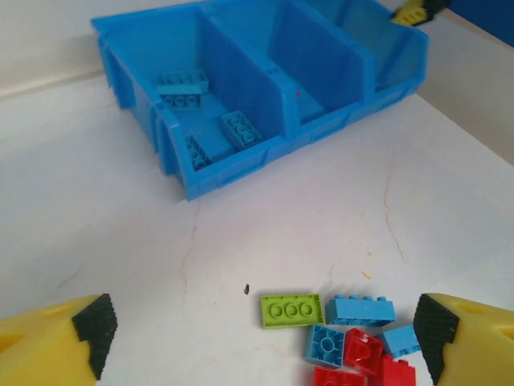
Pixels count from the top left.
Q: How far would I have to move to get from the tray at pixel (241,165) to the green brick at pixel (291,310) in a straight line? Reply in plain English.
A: About 6.7 inches, straight-line.
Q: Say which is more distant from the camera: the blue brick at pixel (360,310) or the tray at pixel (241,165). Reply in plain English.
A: It would be the tray.
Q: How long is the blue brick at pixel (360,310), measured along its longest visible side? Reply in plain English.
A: 2.8 inches or so.
